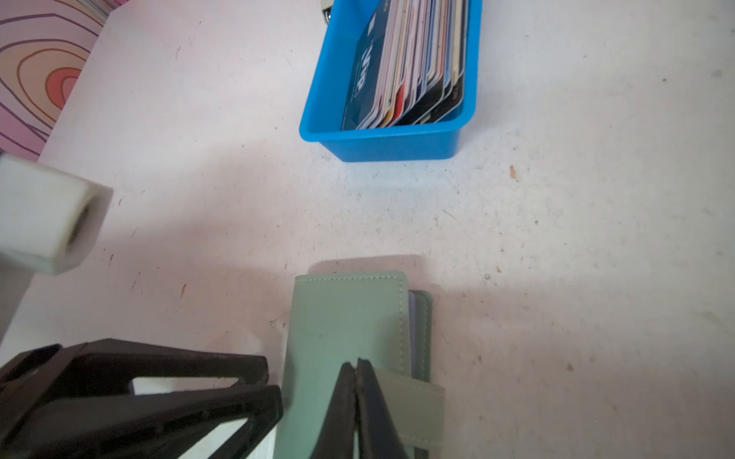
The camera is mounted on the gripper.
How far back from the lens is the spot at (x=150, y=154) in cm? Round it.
29 centimetres
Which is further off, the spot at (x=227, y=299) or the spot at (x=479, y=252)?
the spot at (x=227, y=299)
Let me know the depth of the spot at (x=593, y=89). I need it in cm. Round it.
14 centimetres
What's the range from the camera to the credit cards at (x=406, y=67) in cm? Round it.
14 centimetres
